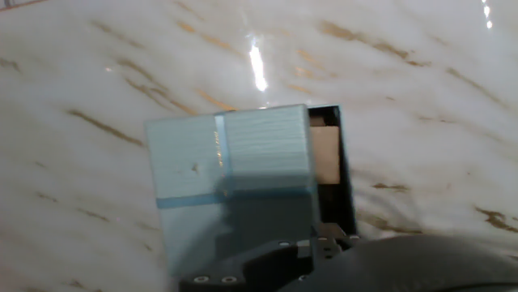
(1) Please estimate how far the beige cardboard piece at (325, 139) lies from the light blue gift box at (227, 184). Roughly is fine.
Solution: 10 cm
